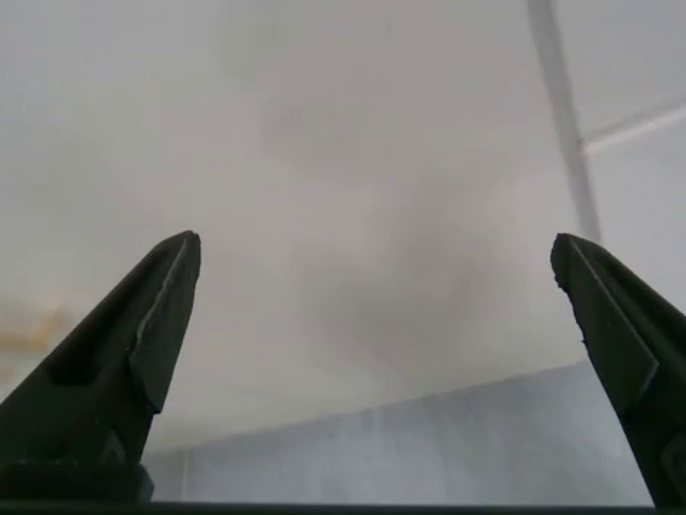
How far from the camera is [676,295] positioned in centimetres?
34.2

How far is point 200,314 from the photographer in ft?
1.005

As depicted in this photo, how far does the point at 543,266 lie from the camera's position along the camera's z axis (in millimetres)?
295

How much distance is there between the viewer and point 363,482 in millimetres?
789

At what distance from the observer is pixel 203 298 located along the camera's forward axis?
28.8 centimetres
